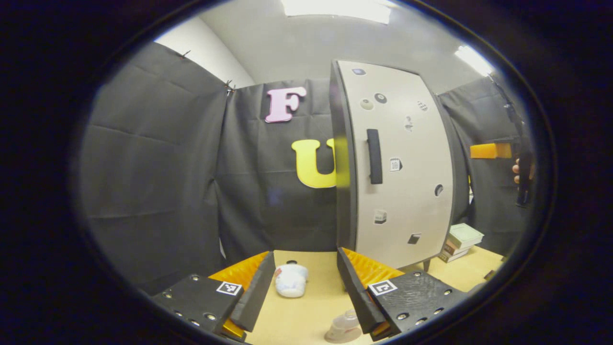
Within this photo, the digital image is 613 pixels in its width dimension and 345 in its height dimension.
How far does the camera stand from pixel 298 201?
3.122 feet

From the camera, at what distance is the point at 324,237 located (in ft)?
3.07

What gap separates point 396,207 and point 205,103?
1.32m

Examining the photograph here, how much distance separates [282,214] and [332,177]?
0.42m

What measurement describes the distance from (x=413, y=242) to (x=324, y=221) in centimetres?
62.5

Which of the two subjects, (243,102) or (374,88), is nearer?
(374,88)

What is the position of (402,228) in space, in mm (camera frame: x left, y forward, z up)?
(-287, 363, -181)

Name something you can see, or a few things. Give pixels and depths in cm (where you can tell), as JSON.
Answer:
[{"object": "table", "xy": [306, 316]}, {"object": "cabinet", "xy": [397, 163], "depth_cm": 36.8}]

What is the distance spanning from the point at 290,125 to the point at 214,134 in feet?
1.93

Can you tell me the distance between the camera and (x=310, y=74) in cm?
222.6

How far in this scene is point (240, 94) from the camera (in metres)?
1.08

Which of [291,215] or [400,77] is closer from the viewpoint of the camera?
[400,77]

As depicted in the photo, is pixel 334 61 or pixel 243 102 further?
pixel 243 102

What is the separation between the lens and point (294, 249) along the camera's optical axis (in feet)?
3.14

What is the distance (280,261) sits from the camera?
78.8cm

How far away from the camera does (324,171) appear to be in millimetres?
942

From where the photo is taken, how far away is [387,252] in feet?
1.20

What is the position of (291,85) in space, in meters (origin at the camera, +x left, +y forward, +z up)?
(0.115, 1.068, 0.847)
